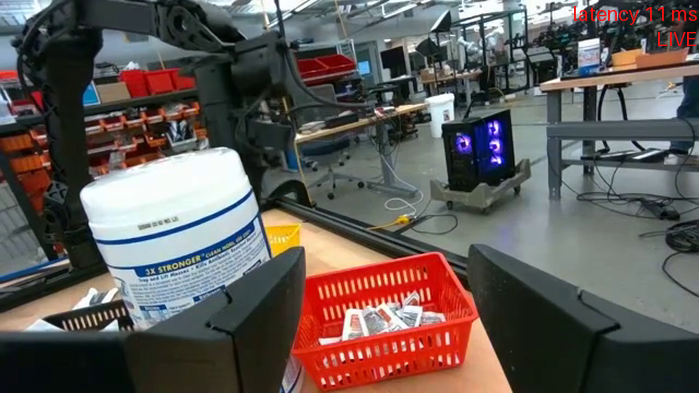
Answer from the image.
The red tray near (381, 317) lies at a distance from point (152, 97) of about 183 cm.
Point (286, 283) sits 8 cm from the camera.
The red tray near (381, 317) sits 33 cm from the camera.
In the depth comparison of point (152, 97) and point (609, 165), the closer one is point (152, 97).
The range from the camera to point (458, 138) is 232 cm.
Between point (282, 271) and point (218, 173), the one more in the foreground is point (282, 271).
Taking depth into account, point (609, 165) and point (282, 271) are 252 cm apart.
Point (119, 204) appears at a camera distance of 17 cm.
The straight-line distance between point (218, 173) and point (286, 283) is 12 cm.
